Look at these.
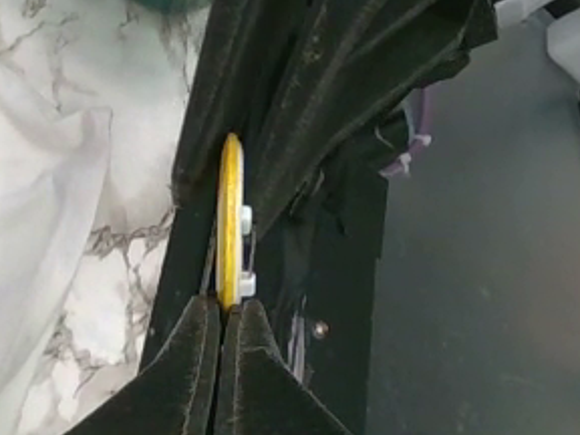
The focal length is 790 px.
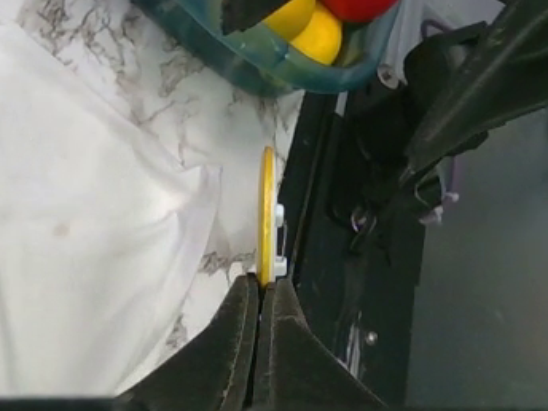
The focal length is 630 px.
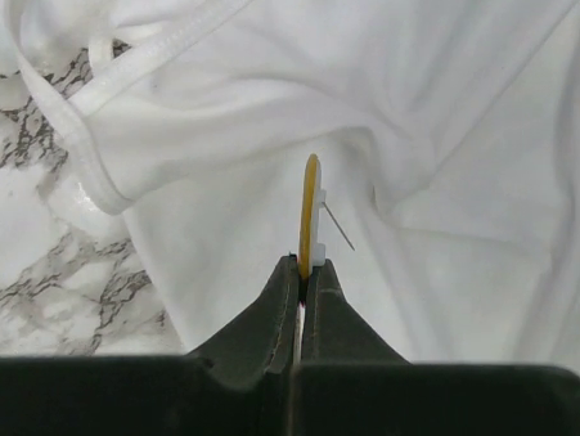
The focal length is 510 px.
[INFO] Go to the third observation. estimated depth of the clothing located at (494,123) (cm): 18.3
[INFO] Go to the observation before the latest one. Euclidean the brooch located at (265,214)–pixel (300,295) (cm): 33.6
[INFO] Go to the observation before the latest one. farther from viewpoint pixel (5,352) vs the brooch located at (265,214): pixel (5,352)
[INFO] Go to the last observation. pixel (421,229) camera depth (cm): 20.0
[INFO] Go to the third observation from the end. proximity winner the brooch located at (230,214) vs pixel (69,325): brooch located at (230,214)
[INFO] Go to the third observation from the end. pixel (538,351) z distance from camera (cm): 65.2
